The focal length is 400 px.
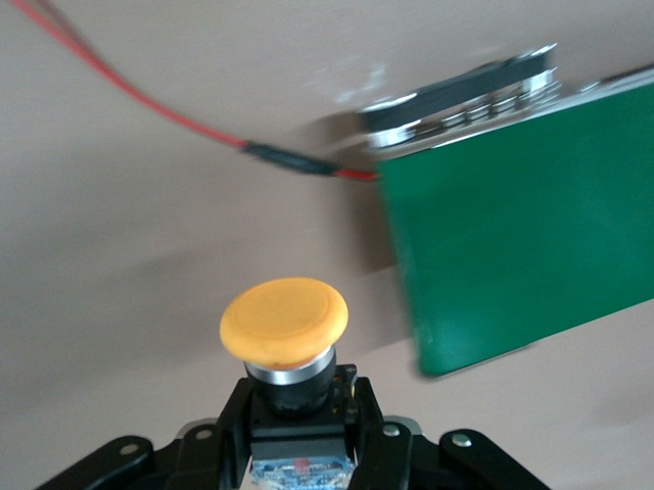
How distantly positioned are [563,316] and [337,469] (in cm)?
19.6

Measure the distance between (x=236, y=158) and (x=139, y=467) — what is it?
182mm

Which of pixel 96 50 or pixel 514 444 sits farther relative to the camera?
pixel 514 444

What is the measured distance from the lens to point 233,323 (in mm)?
120

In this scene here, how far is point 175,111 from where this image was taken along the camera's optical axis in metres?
0.228

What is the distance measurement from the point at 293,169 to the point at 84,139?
12.1cm

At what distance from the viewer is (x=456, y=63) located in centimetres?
25.1

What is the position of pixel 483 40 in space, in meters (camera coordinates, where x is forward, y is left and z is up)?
(0.248, -0.097, 0.133)

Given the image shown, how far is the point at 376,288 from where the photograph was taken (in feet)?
1.003

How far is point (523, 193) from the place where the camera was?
0.216m

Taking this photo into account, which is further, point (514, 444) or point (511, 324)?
point (514, 444)

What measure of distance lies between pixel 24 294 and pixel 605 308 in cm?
37.9

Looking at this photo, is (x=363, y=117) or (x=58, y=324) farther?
(x=58, y=324)

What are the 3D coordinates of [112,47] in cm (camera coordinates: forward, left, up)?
(20.9, 11.6, 10.8)

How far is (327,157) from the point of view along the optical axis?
0.843ft

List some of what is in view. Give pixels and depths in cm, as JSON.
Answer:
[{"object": "yellow-orange capped button", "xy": [284, 326], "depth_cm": 11.7}, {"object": "dark green conveyor belt", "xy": [521, 225], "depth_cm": 22.4}]

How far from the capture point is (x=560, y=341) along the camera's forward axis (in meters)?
0.375

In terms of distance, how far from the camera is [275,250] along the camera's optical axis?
275 mm
